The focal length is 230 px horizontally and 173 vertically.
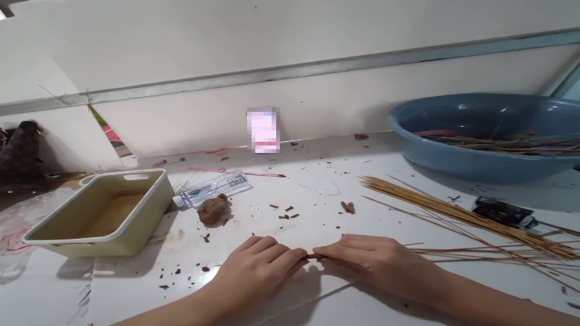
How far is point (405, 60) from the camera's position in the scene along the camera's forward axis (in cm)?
61.3

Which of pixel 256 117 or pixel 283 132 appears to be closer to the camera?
pixel 256 117

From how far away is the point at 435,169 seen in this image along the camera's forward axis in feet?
2.007

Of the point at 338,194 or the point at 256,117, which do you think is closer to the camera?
the point at 338,194

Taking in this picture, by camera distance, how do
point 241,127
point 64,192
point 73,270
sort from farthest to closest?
point 241,127
point 64,192
point 73,270

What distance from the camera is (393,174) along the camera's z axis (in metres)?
0.609

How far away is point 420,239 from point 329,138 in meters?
0.479

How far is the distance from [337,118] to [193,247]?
2.022ft

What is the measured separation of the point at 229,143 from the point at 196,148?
0.119 metres

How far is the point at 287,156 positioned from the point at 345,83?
28.7 centimetres

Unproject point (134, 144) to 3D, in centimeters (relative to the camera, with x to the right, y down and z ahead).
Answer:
(-52.0, -8.7, 70.2)

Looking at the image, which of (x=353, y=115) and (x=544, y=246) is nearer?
(x=544, y=246)

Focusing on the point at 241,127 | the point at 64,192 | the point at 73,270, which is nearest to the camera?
the point at 73,270

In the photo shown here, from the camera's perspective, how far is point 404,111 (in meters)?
0.662

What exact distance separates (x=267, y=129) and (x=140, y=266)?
0.531 m

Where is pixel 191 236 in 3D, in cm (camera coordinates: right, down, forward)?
(-19.2, 19.0, 40.9)

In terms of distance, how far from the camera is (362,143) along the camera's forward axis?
76.0 centimetres

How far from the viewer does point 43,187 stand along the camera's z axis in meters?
0.592

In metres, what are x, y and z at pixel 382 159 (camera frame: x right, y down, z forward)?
(0.237, -0.008, 0.673)

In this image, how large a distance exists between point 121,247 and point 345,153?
2.044 feet

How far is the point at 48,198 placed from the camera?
49.5cm

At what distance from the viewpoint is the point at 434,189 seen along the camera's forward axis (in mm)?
549

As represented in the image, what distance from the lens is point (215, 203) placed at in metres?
0.447
